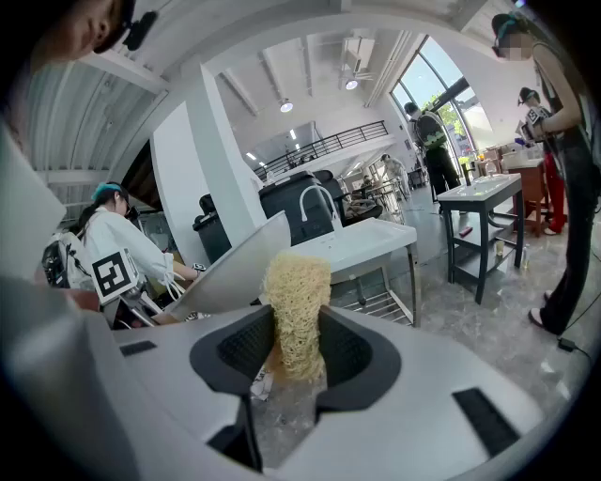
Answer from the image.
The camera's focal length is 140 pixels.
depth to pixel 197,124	71.0 cm
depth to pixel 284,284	9.4 cm
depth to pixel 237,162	84.3 cm
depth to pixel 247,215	80.9 cm
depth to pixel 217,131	71.5 cm
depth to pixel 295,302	8.9 cm
